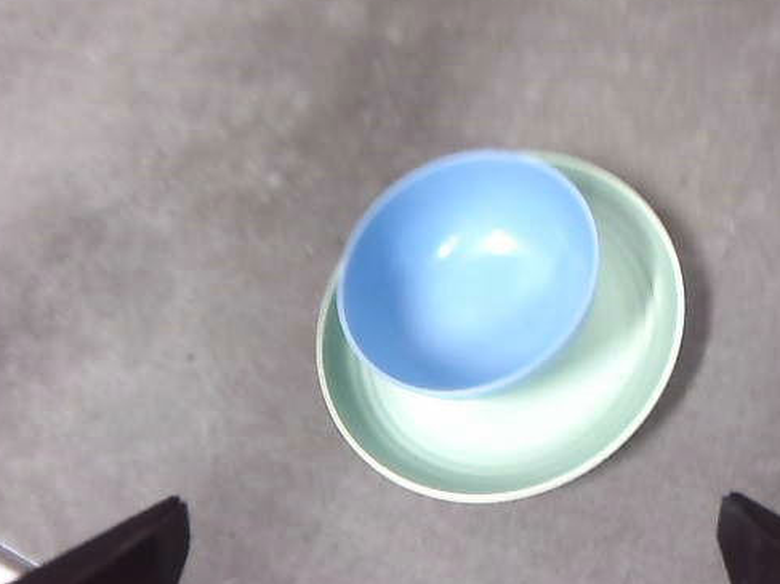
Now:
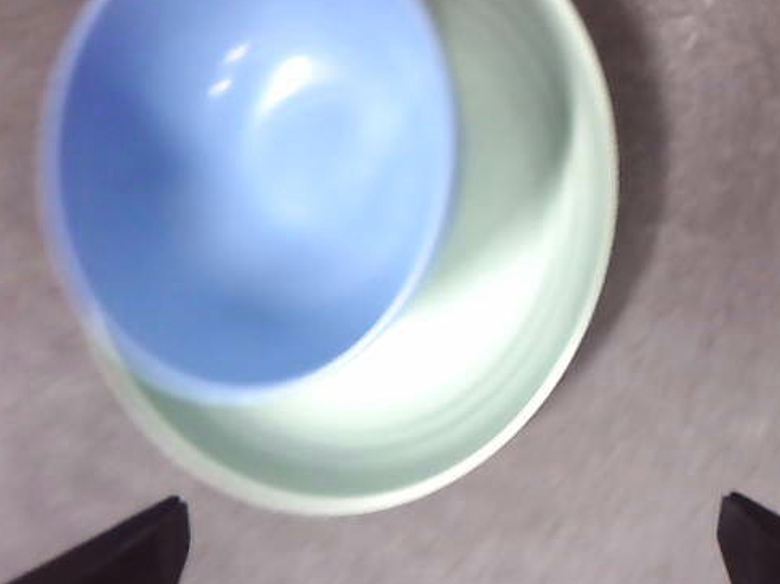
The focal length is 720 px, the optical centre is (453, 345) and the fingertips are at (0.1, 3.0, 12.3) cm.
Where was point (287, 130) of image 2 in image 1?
[477, 280]
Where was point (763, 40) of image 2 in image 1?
[765, 251]
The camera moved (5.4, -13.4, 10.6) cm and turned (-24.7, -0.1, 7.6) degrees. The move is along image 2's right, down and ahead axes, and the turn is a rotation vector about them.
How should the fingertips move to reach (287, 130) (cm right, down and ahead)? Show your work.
Same point in image 1: (477, 280)
Lens distortion: small
Corrected for the turn = (477, 280) rotated by (24.7, 0.1, -7.6) degrees = (449, -71)
Parallax in y = -71 − 130 = -201 px
Pixels from centre = -71 − 345 = -416 px
Depth = (focal length × move down − pixels from centre × move ahead) / parallax = (720 × (-13.4) − (-416) × 10.6) / (-201) = (-9648 − (-4409.6)) / (-201) = -5238.4 / (-201) = 26.1 cm
Right of the camera = (x − centre x) × depth / focal length = (287 − 453) × 26.1 / 720 = -6.0 cm
Down from the camera = (y − centre y) × depth / focal length = (130 − 345) × 26.1 / 720 = -7.8 cm
Offset = (right, down, depth) − fingertips = (-6.0, -7.8, 26.1) − (0.1, 3.0, 12.3) = (-6.1, -10.8, 13.8) cm
Would the fingertips close on that exact spot? no
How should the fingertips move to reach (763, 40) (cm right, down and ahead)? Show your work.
Same point in image 1: (765, 251)
Lens distortion: small
Corrected for the turn = (765, 251) rotated by (24.7, 0.1, -7.6) degrees = (784, -160)
Parallax in y = -160 − 40 = -200 px
Pixels from centre = -160 − 345 = -505 px
Depth = (focal length × move down − pixels from centre × move ahead) / parallax = (720 × (-13.4) − (-505) × 10.6) / (-200) = (-9648 − (-5353)) / (-200) = -4295 / (-200) = 21.5 cm
Right of the camera = (x − centre x) × depth / focal length = (763 − 453) × 21.5 / 720 = 9.3 cm
Down from the camera = (y − centre y) × depth / focal length = (40 − 345) × 21.5 / 720 = -9.1 cm
Offset = (right, down, depth) − fingertips = (9.3, -9.1, 21.5) − (0.1, 3.0, 12.3) = (9.2, -12.1, 9.2) cm
Would the fingertips close on that exact spot? no
